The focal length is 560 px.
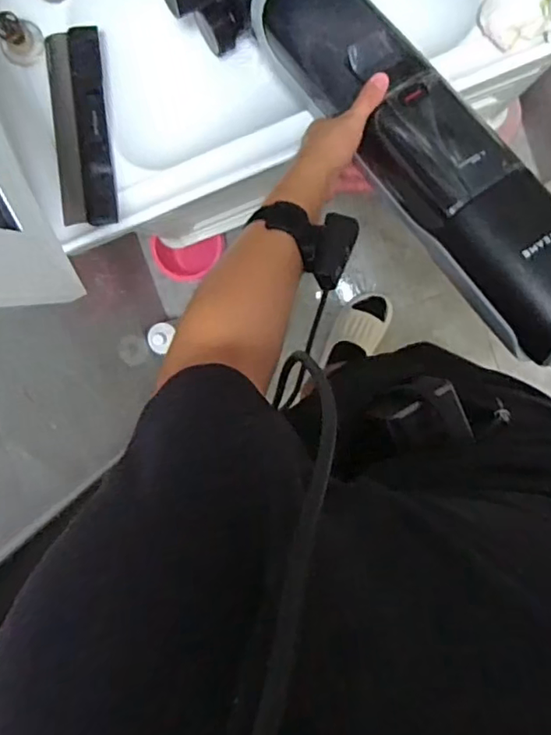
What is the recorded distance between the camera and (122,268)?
1369 millimetres

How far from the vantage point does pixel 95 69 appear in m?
0.738

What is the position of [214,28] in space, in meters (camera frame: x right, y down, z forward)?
(-0.084, -0.467, 0.737)

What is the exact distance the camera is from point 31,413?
2.565ft

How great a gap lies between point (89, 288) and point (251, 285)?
0.748 m

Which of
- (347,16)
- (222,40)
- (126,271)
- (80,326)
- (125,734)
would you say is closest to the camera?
(125,734)

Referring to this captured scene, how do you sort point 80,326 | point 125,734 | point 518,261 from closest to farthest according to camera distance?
point 125,734
point 518,261
point 80,326

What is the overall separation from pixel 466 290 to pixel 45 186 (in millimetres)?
574

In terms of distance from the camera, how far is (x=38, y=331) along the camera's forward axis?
849 millimetres

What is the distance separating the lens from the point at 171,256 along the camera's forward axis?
1339mm

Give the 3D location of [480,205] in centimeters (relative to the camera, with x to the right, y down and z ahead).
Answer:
(21.1, -16.8, 56.9)

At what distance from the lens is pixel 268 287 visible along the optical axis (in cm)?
48.3

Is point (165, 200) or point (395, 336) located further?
point (395, 336)

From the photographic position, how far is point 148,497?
30.7cm

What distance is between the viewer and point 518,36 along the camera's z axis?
66.6 centimetres

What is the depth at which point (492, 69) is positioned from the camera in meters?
0.693

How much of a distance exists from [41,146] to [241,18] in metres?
0.331

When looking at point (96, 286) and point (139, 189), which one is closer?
point (139, 189)

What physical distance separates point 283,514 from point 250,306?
0.575 feet

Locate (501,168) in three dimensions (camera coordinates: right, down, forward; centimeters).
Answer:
(23.4, -20.7, 56.8)

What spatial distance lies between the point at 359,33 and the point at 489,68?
0.196m

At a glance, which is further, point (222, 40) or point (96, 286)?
point (96, 286)

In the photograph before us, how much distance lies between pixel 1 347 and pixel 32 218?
0.414m
